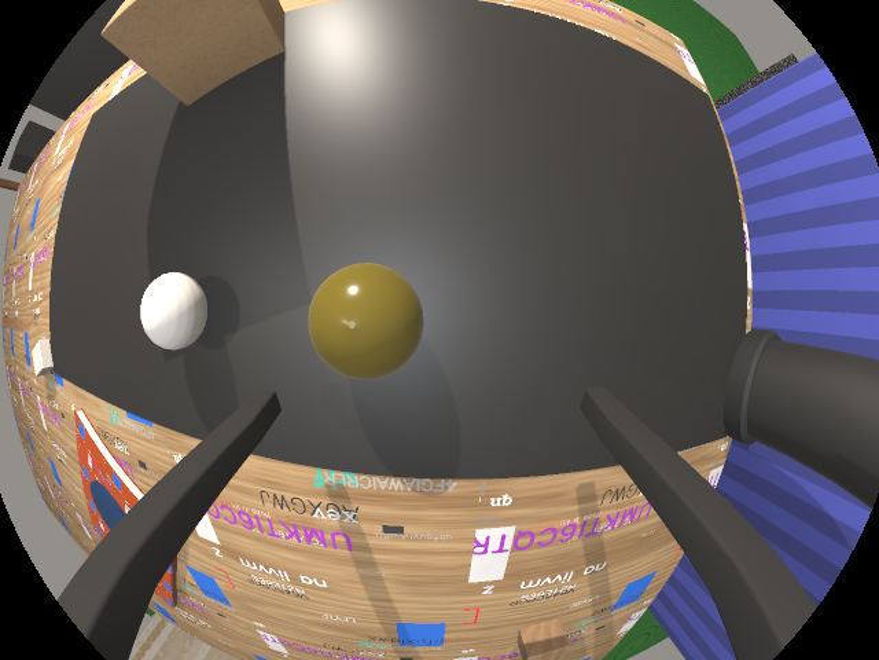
in-plane offset from the tool axis to pixel x=665, y=421 (millimeters; use signs: + is right and up): [137, -41]
lateral and vertical gripper move to the ball @ x=366, y=321 (millimeters; count right and up as positive): [-17, 31]
the ball @ x=173, y=311 left/right of gripper: left
Up/down (gripper camera) from the tool axis to the ball @ x=173, y=311: up
fingers-to-pixel x=585, y=194 vertical offset, tool frame (millimeters; count up as positive): 74
range to the block @ x=540, y=638 from gripper tips (millimeters): 232
lateral correction for pixel x=323, y=189: left
pixel x=585, y=194 horizontal side vs hand: right
